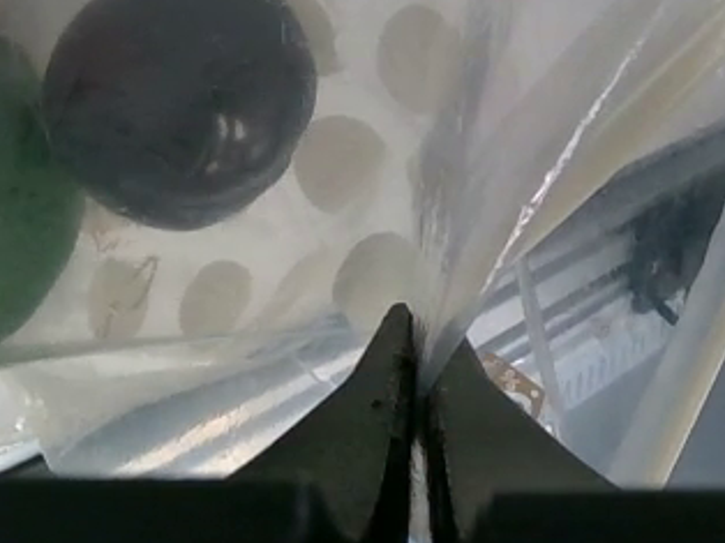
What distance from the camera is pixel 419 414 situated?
0.104 metres

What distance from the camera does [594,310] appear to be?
0.528m

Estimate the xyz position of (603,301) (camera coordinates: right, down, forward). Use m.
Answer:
(0.145, 0.017, 0.531)

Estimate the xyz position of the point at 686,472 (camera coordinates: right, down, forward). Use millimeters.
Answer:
(268, 165, 735)

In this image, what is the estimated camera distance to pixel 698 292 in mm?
569

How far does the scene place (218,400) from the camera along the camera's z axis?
357mm

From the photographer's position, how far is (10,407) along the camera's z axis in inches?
11.70

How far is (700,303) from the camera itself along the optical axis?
22.51 inches

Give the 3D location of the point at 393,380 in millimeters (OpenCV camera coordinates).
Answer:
(4, 13, 108)

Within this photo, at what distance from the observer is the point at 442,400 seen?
0.101 meters

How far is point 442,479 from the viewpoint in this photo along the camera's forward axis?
0.080 metres

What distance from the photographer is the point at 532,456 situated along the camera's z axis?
0.279 feet
